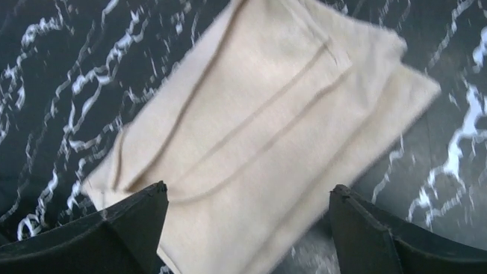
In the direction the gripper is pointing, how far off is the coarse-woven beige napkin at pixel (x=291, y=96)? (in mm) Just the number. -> 117
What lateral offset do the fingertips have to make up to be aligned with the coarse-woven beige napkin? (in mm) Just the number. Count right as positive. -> 32
